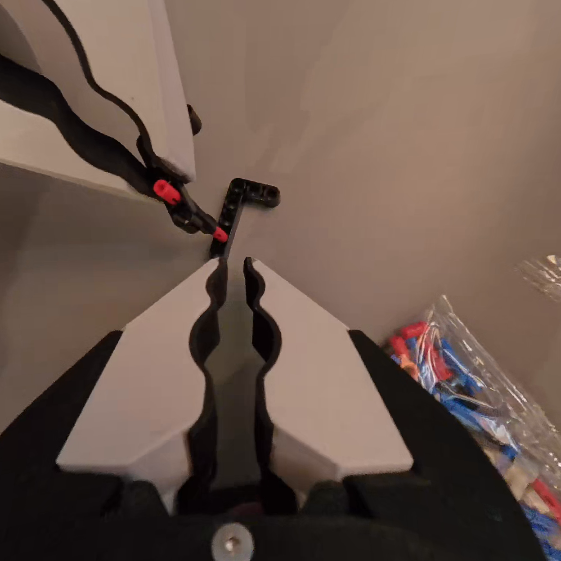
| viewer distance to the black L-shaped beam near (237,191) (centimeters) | 16.8 |
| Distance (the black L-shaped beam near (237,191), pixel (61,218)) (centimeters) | 9.5 |
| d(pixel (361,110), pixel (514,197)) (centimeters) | 7.4 |
